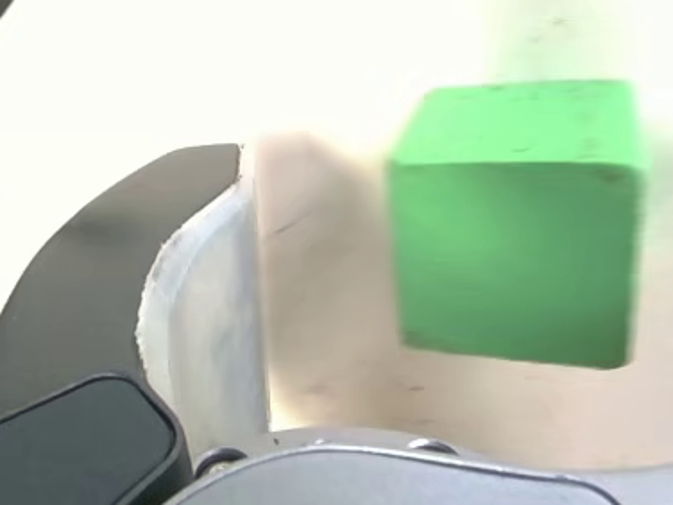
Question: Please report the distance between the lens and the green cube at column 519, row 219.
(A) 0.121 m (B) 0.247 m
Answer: A

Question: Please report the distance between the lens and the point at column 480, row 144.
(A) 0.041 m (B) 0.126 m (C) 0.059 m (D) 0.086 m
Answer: B

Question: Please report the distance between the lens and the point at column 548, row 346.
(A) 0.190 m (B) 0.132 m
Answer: B

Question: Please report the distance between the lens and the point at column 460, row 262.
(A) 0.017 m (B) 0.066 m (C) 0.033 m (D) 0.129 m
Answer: D

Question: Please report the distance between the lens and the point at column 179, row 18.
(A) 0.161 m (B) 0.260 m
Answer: A

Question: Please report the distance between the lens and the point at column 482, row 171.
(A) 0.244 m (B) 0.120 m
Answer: B

